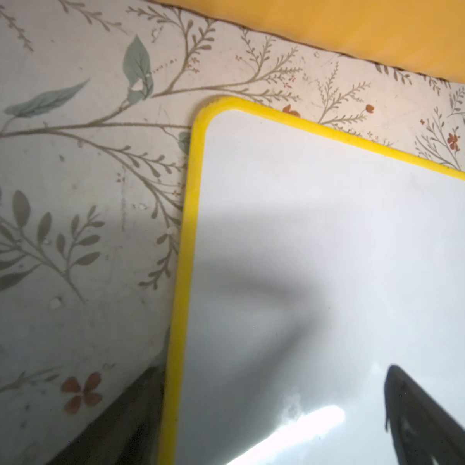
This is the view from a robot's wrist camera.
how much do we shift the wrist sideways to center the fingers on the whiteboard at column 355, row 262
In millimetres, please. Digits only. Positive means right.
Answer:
43
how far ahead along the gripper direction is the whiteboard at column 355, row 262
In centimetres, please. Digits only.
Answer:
5.0
